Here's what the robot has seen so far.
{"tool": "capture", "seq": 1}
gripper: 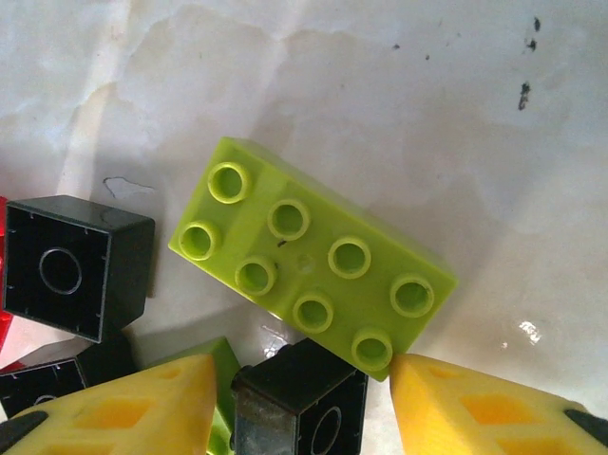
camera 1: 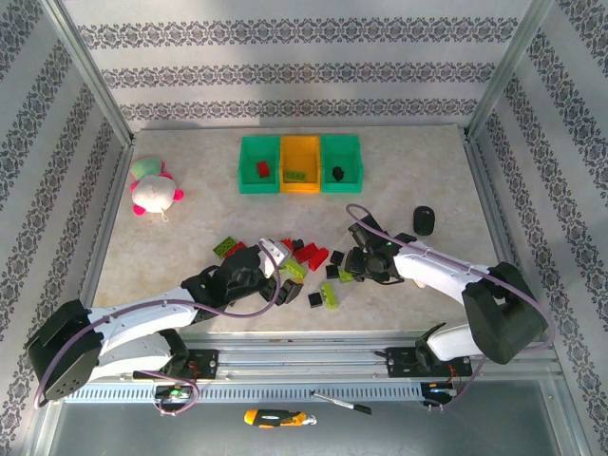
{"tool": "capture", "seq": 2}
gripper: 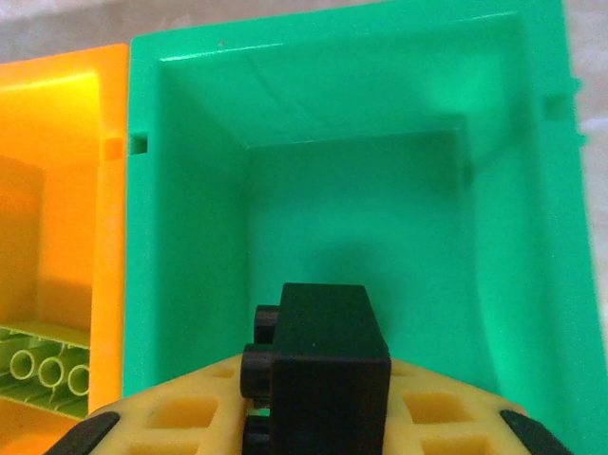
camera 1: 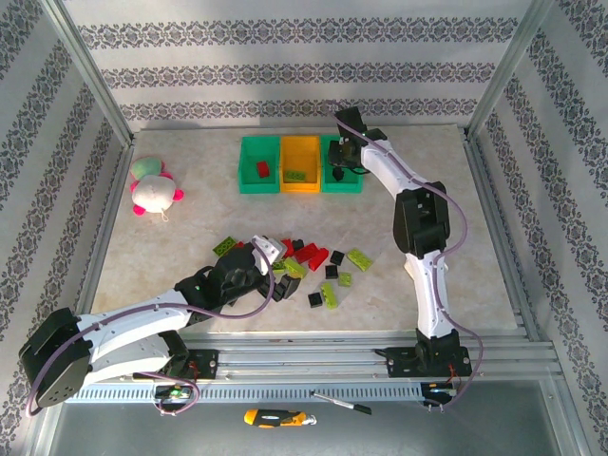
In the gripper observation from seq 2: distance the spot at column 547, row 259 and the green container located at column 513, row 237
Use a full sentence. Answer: Between the spot at column 547, row 259 and the green container located at column 513, row 237, the distance is 1.9 centimeters.
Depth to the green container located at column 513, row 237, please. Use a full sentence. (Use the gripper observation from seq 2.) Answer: As far as I can tell, the green container located at column 513, row 237 is 10.6 centimeters from the camera.
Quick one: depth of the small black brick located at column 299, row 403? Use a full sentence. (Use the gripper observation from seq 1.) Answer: From where the picture was taken, the small black brick located at column 299, row 403 is about 8.1 centimeters away.
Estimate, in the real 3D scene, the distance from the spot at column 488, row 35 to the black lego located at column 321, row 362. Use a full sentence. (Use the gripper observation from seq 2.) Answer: The straight-line distance between the spot at column 488, row 35 and the black lego located at column 321, row 362 is 9.7 centimeters.
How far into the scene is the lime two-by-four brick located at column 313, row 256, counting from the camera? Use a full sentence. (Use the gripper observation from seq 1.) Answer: The distance from the camera to the lime two-by-four brick located at column 313, row 256 is 8.7 centimeters.
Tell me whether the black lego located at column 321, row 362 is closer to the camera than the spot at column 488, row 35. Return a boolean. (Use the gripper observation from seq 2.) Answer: true
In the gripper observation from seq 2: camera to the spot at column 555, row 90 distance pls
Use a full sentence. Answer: In camera coordinates, the spot at column 555, row 90 has a depth of 9.1 centimeters.
